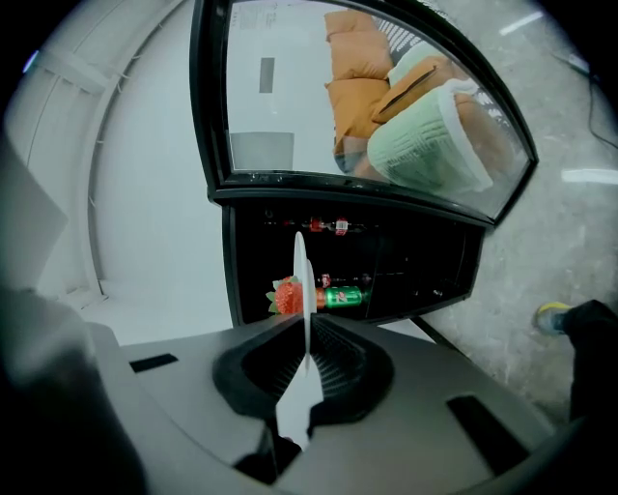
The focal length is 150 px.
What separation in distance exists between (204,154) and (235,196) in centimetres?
8.7

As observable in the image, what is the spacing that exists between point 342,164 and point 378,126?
267mm

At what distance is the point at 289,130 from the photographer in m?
0.197

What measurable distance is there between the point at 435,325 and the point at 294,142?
1.173 m

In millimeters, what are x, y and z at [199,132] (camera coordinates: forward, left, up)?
(150, 161, 163)

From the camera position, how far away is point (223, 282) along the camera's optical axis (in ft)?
2.606

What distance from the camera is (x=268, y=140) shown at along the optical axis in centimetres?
20.4

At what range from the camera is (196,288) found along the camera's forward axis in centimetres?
77.4

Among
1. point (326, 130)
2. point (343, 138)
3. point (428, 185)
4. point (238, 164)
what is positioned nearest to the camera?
point (238, 164)

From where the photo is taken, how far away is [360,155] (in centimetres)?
61.3

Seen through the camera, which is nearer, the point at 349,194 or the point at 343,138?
the point at 349,194

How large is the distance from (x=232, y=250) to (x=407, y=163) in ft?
1.915

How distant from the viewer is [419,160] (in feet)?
1.179

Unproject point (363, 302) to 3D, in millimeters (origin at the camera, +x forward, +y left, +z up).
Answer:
(419, -166, -177)

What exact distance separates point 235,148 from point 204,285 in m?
0.890

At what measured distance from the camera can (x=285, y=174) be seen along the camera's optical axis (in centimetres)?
24.1

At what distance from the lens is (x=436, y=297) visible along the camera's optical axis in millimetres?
476

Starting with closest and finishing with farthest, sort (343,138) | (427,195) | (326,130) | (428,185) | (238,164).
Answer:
(238,164), (427,195), (428,185), (343,138), (326,130)

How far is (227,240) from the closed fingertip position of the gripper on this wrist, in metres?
0.270

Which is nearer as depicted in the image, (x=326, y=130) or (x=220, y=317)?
(x=326, y=130)

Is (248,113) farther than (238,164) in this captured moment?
No

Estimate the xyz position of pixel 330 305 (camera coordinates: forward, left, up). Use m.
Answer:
(0.400, -0.060, -0.173)

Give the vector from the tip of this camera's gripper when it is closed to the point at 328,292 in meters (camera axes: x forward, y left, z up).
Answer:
(0.303, -0.062, -0.085)

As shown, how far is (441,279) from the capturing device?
0.579m

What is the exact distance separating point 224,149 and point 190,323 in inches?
44.48

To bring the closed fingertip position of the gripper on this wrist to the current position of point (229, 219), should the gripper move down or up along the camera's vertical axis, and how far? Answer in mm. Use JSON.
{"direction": "up", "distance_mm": 107}

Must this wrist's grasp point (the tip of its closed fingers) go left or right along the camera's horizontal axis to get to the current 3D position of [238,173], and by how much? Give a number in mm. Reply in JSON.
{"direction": "left", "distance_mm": 119}
